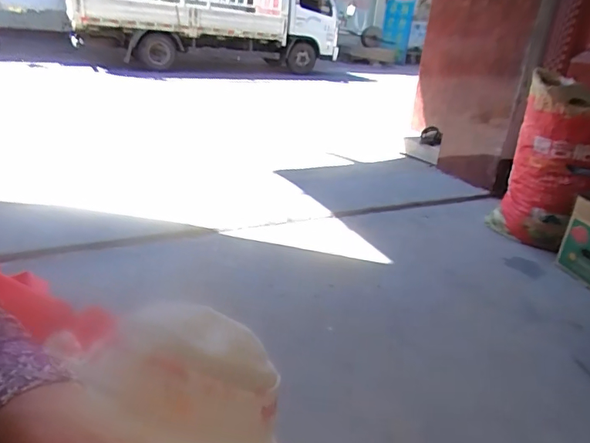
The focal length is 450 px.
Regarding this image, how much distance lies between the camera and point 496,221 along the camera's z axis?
185.6 cm

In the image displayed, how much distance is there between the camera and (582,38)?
1751 millimetres

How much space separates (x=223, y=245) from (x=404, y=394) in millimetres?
813

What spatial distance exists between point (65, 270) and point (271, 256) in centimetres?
63.7

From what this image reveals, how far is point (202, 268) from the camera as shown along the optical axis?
4.866 ft

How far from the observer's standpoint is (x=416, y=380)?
1066 mm

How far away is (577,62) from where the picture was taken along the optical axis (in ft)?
5.573

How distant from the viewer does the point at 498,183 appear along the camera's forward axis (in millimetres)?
2248

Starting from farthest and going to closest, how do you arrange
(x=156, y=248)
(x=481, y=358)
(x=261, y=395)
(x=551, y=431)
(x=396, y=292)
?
1. (x=156, y=248)
2. (x=396, y=292)
3. (x=481, y=358)
4. (x=551, y=431)
5. (x=261, y=395)

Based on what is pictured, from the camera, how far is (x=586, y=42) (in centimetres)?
175.7

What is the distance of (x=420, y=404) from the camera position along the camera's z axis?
100.2cm

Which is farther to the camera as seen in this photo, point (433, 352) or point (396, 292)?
point (396, 292)

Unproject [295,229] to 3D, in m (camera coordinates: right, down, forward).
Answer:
(0.001, 0.033, 1.791)

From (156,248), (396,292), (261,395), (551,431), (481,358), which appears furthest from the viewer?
(156,248)

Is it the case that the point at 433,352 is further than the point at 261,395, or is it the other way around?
the point at 433,352

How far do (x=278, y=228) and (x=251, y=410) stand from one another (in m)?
1.418

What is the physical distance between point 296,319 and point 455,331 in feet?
1.450

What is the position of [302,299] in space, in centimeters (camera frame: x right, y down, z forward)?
(2.2, 22.5, 129.5)

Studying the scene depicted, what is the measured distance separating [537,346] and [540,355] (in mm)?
37

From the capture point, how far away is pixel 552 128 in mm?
1548

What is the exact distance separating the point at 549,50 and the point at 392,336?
1.517m

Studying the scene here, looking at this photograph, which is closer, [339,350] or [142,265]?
[339,350]

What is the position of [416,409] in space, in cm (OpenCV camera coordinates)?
(27.1, 41.8, 99.4)
